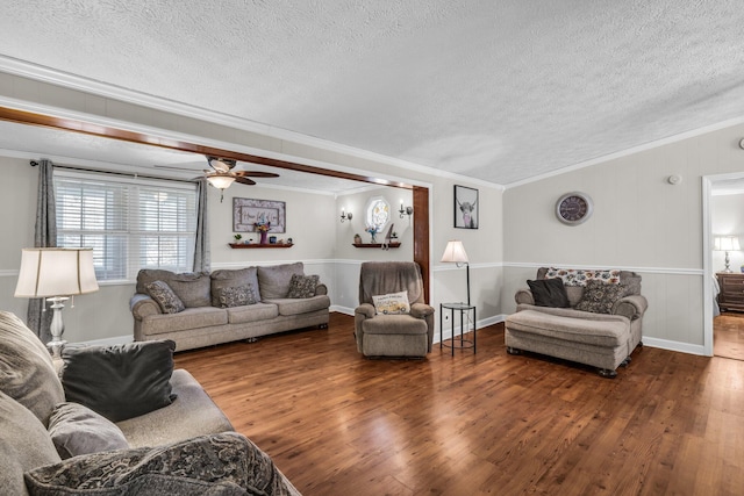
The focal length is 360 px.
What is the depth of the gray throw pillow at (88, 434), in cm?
113.5
